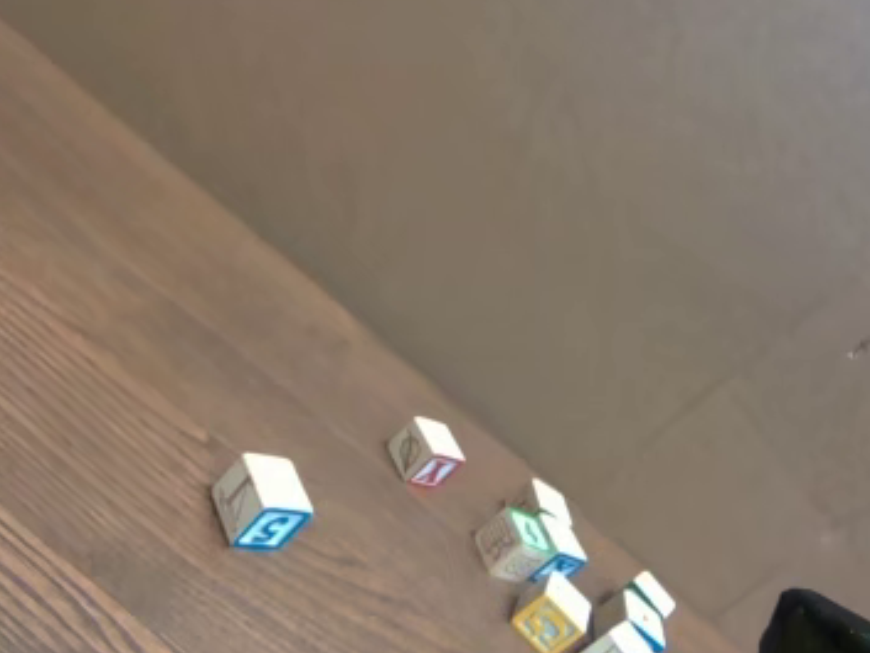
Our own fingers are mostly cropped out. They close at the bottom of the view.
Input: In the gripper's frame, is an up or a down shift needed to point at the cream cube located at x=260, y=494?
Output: down
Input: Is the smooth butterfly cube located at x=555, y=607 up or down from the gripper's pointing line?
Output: down
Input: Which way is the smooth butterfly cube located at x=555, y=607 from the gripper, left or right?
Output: right
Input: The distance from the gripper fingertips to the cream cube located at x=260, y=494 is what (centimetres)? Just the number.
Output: 25.4
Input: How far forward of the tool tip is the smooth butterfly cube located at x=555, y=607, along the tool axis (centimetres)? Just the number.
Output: 26.6
